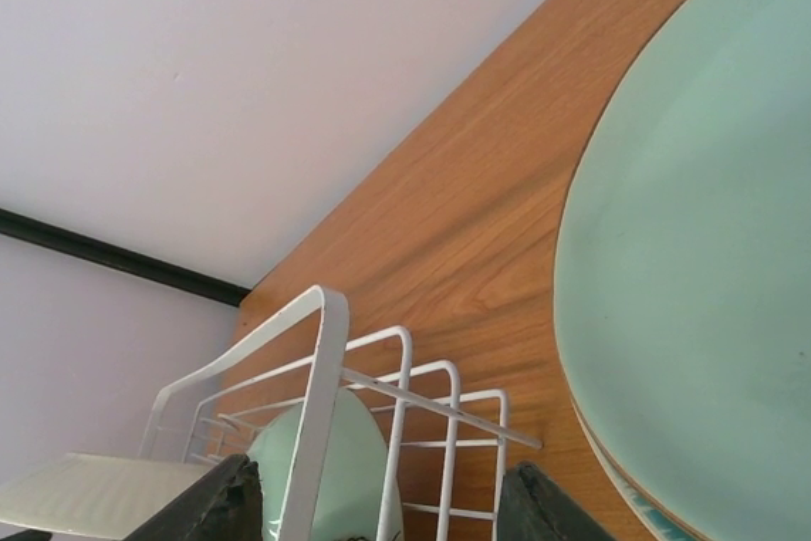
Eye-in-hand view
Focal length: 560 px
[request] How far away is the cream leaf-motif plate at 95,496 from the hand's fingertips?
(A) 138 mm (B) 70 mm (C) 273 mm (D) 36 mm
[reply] C
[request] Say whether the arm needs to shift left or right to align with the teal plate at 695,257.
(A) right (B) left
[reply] A
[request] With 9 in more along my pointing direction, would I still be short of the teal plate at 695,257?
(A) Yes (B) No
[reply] B
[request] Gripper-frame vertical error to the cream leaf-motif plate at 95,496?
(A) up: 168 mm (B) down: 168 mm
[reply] B
